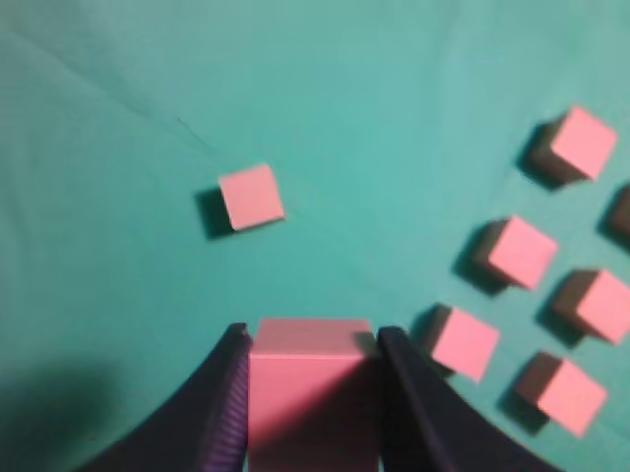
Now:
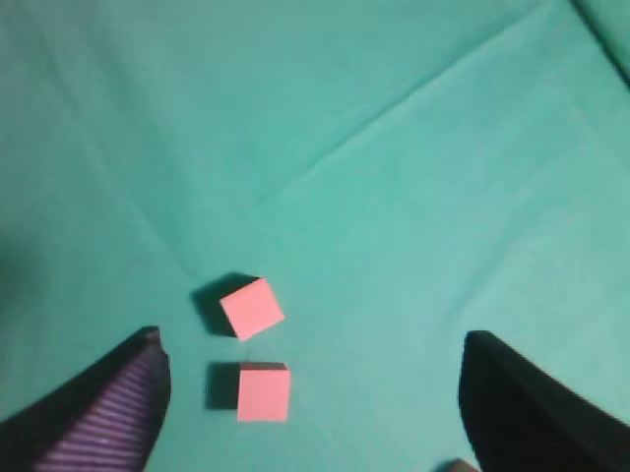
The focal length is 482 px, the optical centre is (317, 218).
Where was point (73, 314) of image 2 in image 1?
[36, 175]
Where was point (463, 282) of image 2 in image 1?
[439, 17]
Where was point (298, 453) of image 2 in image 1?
[313, 245]
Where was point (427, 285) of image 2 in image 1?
[399, 33]
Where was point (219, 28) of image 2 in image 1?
out of view
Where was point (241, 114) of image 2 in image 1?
out of view
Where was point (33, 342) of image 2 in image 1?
[9, 214]
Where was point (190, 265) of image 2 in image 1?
[134, 91]
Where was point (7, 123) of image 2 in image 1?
out of view
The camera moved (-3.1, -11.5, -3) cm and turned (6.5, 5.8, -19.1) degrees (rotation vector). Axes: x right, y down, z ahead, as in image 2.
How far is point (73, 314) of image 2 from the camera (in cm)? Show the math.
Same point in image 1: (36, 175)
Lens distortion: small
With the camera's turn undone = (36, 175) rotated by (-6.5, -5.8, 19.1) degrees = (-5, 126)
Disparity in y = 126 - 314 = -188 px
Pixels from centre = 126 - 218 = -92 px
Depth = (focal length * move down - pixels from centre * move ahead) / disparity = (482 * (-11.5) - (-92) * (-3)) / (-188) = (-5543 - 276) / (-188) = -5819 / (-188) = 31.0 cm
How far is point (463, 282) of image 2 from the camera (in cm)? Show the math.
Same point in image 1: (439, 17)
Lens distortion: small
With the camera's turn undone = (439, 17) rotated by (-6.5, -5.8, 19.1) degrees = (432, 121)
Disparity in y = 121 - 282 = -161 px
Pixels from centre = 121 - 218 = -97 px
Depth = (focal length * move down - pixels from centre * move ahead) / disparity = (482 * (-11.5) - (-97) * (-3)) / (-161) = (-5543 - 291) / (-161) = -5834 / (-161) = 36.2 cm
